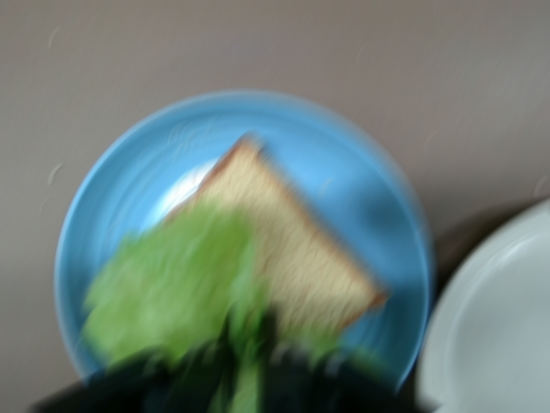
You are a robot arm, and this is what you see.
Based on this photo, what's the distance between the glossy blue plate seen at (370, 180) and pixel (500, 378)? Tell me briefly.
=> Close to 5.3 in.
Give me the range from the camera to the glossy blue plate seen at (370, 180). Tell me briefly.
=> 6.9 in or so.
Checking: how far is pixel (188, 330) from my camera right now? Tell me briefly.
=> Approximately 6.4 in.
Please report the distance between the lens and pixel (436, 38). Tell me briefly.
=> Around 7.3 in.
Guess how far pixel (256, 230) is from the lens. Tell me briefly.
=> 7.0 in from the camera.
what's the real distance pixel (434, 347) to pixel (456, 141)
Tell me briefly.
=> It's about 4.5 in.
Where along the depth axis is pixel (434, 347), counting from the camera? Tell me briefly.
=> About 6.8 in from the camera.
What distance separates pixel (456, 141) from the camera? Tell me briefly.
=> Looks like 7.4 in.
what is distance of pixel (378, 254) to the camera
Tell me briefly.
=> I'd say 7.3 in.
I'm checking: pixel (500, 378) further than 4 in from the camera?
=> Yes
